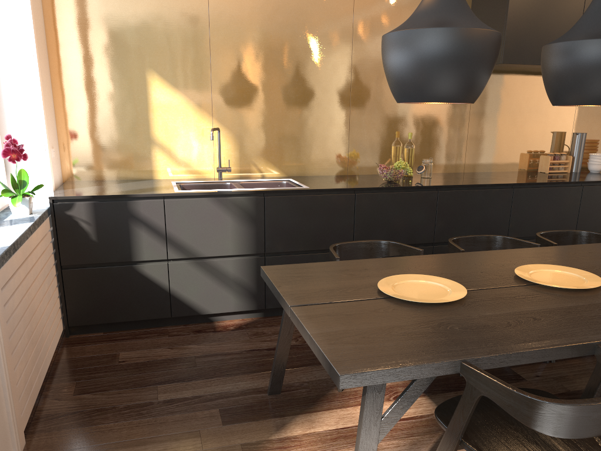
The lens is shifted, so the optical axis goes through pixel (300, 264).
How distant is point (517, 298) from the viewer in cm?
205

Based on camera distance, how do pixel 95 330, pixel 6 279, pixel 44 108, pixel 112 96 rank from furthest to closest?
pixel 112 96 → pixel 95 330 → pixel 44 108 → pixel 6 279

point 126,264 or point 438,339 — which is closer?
point 438,339

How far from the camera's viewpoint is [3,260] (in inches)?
82.4

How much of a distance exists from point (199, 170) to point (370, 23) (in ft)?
5.59

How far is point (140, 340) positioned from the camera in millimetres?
3231

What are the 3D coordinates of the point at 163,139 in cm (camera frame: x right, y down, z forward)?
(-99, -90, 375)

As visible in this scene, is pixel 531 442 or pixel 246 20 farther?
pixel 246 20

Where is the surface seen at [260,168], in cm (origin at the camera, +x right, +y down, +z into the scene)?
(-31, -74, 400)

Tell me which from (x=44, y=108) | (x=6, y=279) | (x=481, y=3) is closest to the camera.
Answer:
(x=6, y=279)

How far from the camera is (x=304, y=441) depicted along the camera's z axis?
2.26 metres

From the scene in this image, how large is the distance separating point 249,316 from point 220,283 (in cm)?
33

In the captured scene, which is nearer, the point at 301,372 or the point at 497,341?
the point at 497,341

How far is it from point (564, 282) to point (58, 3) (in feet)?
11.2

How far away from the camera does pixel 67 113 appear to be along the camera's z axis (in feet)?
11.6

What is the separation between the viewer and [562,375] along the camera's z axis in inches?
112

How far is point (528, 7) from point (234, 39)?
2.12 m

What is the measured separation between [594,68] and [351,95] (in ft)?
7.65

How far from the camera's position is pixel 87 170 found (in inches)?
144

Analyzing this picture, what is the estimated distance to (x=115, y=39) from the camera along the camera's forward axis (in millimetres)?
3494

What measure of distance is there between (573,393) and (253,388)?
1648mm

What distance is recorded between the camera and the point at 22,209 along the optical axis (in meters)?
2.84

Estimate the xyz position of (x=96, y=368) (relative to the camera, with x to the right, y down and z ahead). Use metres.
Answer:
(-1.13, 0.58, 2.87)
